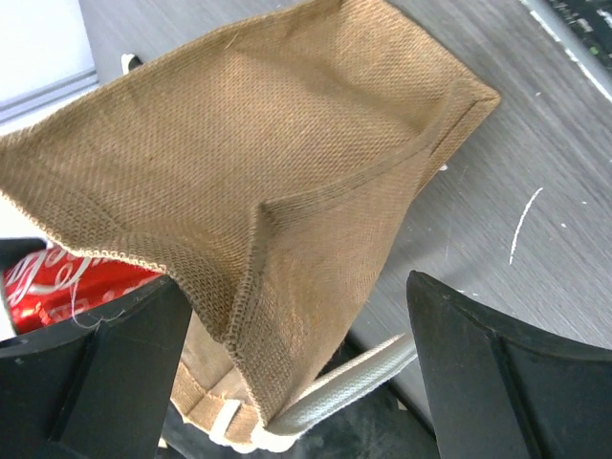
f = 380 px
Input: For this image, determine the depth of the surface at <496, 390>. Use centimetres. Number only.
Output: 8.1
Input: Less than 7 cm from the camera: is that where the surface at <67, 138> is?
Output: no
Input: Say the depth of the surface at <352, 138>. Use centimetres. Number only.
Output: 22.1
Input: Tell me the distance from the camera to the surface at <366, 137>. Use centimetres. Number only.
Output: 22.1
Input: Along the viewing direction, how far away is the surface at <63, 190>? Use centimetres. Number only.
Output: 16.6
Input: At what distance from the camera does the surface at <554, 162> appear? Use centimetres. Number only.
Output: 23.3
